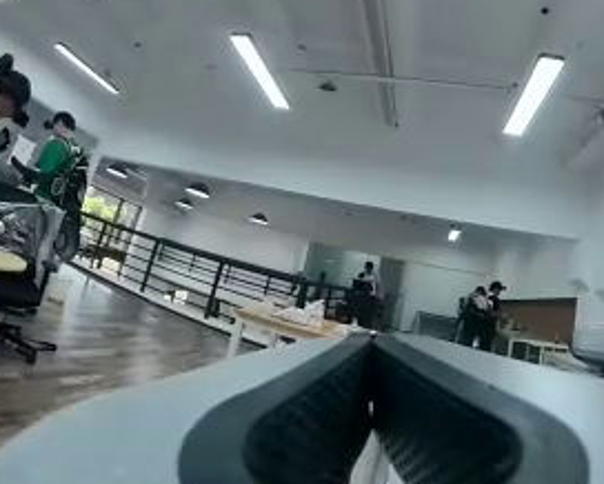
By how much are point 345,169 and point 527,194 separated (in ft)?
8.16

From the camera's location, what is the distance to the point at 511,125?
2.60 meters

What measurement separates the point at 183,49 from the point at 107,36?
1479 millimetres

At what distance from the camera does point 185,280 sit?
5336 millimetres

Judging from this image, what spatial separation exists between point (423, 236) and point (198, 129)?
4280 mm

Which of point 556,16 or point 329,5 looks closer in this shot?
point 556,16

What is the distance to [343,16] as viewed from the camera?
9.400 ft

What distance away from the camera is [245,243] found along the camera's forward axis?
592.9 centimetres

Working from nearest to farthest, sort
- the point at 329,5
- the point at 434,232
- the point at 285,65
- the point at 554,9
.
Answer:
1. the point at 554,9
2. the point at 329,5
3. the point at 285,65
4. the point at 434,232

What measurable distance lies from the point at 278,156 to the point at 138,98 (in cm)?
341.9

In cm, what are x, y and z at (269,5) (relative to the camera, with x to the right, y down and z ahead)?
(-42.7, -244.5, 299.0)

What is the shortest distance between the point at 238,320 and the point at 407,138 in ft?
11.26

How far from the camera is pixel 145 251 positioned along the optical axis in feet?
18.23

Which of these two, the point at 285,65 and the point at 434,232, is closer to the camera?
the point at 285,65

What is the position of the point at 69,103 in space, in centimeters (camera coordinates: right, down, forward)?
(-412.3, -217.6, 506.8)

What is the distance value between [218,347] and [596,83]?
4.92 metres

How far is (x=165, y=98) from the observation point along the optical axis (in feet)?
18.95

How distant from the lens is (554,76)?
1.80 m

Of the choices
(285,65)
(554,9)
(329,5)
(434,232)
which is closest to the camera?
(554,9)

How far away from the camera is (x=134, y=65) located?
17.071ft

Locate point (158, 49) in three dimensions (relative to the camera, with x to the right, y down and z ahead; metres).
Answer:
(-2.321, -2.826, 4.532)

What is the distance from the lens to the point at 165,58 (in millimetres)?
4724

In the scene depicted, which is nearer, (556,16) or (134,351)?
(556,16)
